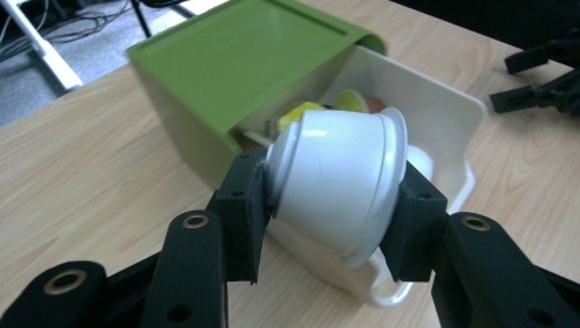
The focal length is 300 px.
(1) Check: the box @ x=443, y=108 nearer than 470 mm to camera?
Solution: Yes
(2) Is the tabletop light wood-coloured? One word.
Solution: Yes
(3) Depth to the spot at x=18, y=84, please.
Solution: Maybe 1393 mm.
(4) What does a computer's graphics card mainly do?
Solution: Renders images for display
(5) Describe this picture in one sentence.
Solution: A black gripper holds a white capsule-like object above a green and white container on a light wood-coloured table.
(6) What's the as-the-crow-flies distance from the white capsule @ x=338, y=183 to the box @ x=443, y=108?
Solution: Straight line: 174 mm.
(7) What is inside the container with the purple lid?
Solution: The container's cover is green, not purple, and it holds small objects, some of them yellow.
